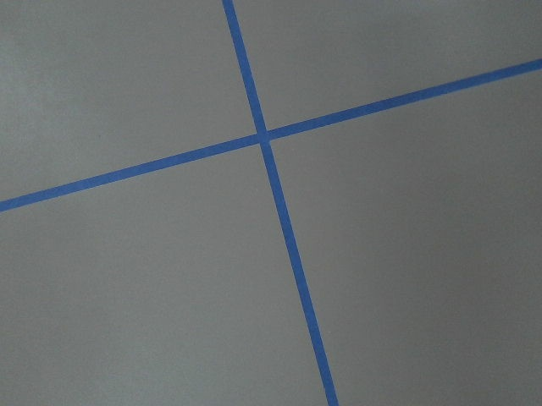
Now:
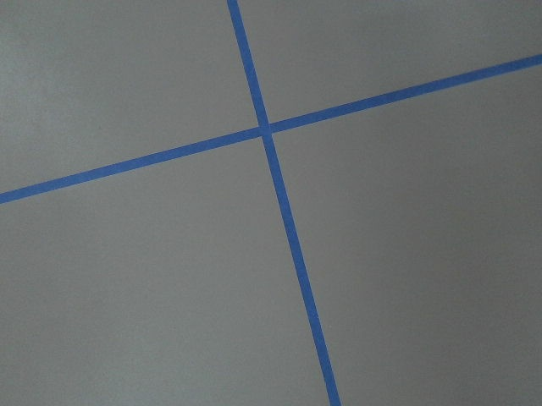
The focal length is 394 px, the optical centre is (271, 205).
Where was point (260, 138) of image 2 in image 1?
[258, 145]
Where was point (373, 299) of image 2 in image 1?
[371, 305]
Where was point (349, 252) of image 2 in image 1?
[347, 258]
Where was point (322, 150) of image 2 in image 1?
[320, 157]
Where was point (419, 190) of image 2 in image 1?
[417, 196]
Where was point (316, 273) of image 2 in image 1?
[314, 279]
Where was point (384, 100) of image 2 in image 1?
[382, 106]
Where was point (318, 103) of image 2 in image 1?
[316, 110]
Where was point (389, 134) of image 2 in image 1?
[386, 140]
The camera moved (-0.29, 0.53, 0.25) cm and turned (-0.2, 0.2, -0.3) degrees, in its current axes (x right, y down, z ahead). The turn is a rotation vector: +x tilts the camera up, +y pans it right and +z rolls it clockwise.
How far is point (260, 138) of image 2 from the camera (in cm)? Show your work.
Match in image 1: (258, 145)
Lens distortion: small
Without the rotation = (258, 145) rotated by (0.2, -0.2, 0.3) degrees = (257, 144)
Parallax in y = 144 - 138 = 6 px, too small to triangulate
Estimated depth ≈ 39.2 cm
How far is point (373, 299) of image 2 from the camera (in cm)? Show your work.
Match in image 1: (371, 305)
Lens distortion: small
Without the rotation = (371, 305) rotated by (0.2, -0.2, 0.3) degrees = (369, 304)
Parallax in y = 304 - 299 = 5 px, too small to triangulate
Estimated depth ≈ 38.9 cm
